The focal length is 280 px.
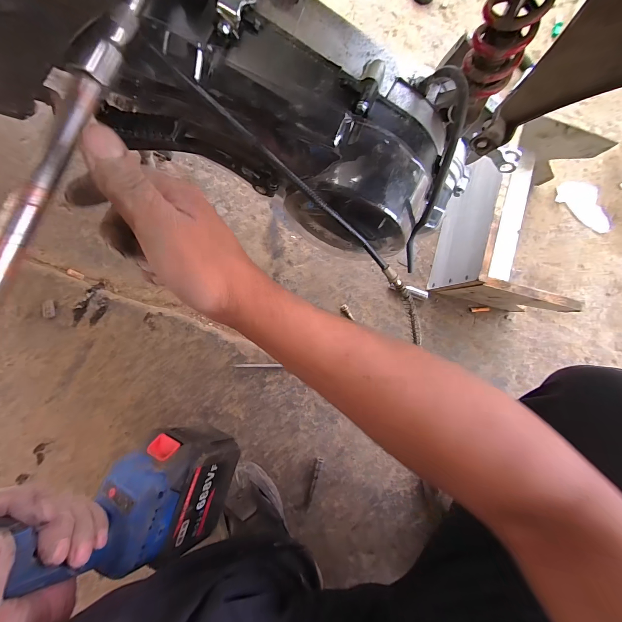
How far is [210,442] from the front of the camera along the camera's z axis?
31.6 centimetres

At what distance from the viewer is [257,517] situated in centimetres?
46.9

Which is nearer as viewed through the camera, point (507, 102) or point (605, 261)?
point (507, 102)

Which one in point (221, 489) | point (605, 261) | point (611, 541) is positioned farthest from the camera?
point (605, 261)

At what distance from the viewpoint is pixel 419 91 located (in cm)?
26.5

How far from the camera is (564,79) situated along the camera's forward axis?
0.726 feet

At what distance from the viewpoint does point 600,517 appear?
157mm

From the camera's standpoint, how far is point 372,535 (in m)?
0.53

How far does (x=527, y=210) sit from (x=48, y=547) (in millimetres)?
900

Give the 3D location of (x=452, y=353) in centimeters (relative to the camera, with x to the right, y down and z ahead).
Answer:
(30.3, 9.2, 60.7)

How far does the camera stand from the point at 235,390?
0.53 meters

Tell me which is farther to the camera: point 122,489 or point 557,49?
point 122,489

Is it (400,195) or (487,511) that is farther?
(400,195)

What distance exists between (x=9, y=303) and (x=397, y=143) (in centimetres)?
69.5

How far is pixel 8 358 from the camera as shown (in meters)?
0.51

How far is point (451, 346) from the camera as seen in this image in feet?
1.99

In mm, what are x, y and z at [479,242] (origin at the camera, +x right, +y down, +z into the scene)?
(272, -111, 457)

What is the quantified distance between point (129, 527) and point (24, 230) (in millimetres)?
247

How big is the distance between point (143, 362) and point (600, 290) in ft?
3.25

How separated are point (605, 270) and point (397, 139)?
0.71 m

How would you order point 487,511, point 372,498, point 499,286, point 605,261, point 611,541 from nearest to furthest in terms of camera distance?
point 611,541 < point 487,511 < point 499,286 < point 372,498 < point 605,261

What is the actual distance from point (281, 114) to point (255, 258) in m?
0.35

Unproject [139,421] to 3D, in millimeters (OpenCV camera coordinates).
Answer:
(-314, 201, 517)
